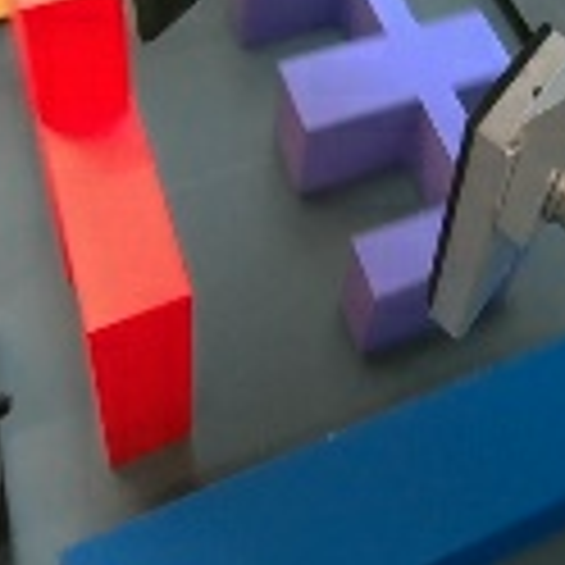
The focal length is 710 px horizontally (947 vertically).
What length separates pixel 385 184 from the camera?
1.031ft

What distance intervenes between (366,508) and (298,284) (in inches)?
3.66

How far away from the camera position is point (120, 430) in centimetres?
22.9

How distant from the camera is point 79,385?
0.842 feet

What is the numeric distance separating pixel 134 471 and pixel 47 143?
0.290 feet

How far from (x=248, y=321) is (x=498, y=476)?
0.10 metres

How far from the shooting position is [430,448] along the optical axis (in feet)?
0.72

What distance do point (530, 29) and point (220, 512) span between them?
10.02 inches

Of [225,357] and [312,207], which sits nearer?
[225,357]

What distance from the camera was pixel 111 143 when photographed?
22.0 centimetres

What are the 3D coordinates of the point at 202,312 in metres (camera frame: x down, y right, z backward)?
(0.009, -0.031, -0.276)

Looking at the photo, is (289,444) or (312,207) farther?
(312,207)

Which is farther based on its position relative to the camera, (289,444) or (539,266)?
(539,266)

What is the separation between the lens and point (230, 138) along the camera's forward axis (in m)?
0.32

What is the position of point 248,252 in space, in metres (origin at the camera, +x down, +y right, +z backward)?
(-0.009, -0.014, -0.290)

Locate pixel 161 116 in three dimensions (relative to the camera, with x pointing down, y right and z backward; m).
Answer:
(-0.056, -0.054, -0.318)

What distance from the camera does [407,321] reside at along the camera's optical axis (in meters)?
0.27

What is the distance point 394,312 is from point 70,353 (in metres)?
0.12

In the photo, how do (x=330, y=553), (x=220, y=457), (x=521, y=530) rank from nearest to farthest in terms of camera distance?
(x=330, y=553) < (x=521, y=530) < (x=220, y=457)

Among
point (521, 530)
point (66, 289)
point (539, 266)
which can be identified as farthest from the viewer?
point (539, 266)

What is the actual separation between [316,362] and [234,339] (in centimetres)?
3.2

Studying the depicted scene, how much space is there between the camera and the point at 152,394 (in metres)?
0.22

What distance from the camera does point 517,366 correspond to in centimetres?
23.6
